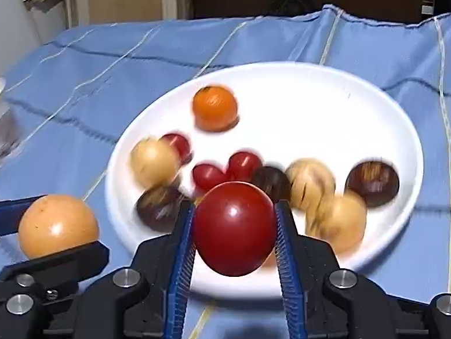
Given the red tomato @ (x=235, y=219) and the tan round fruit @ (x=154, y=159), the farther one from the lens is the tan round fruit.
The width of the orange fruit @ (x=212, y=104) is 0.04 m.
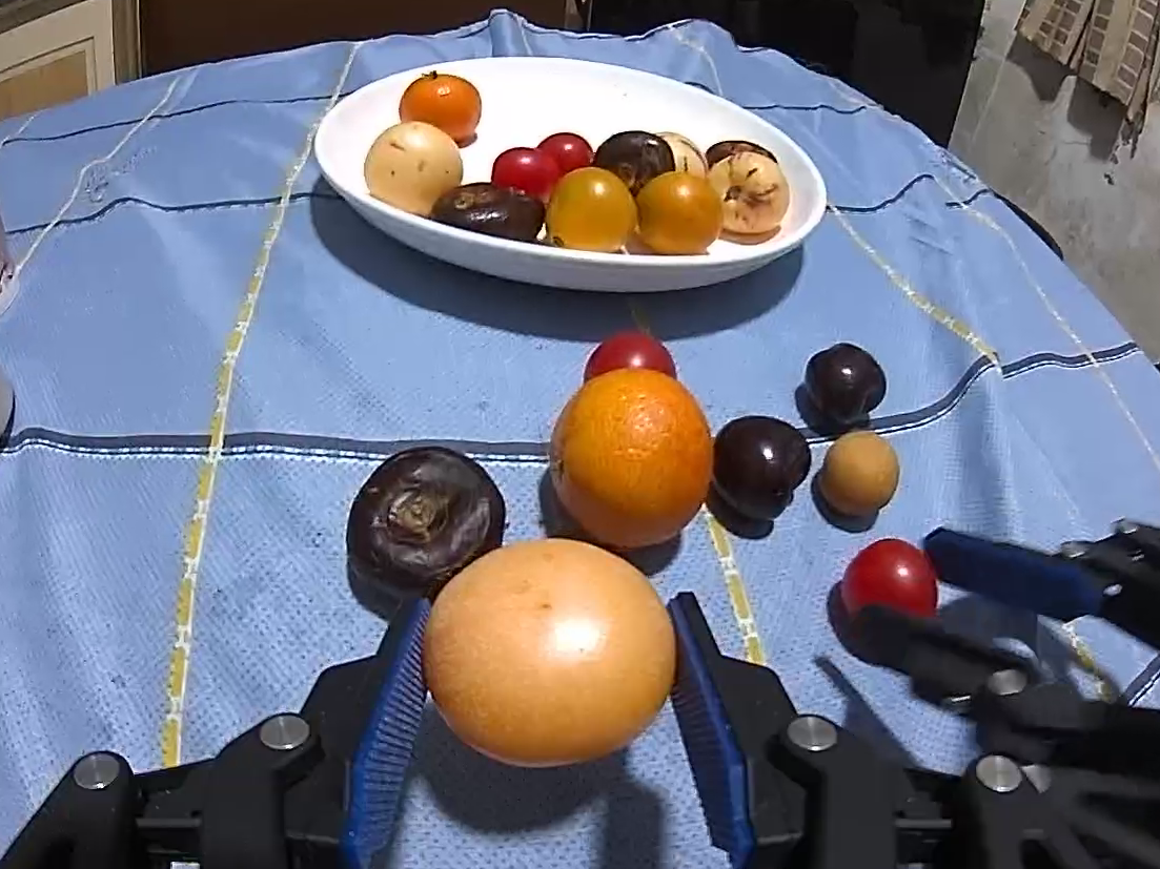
Given the red tomato @ (x=891, y=573) and the white plate, the farther one from the lens is the white plate.
The width of the small orange @ (x=634, y=439) is 0.04 m.
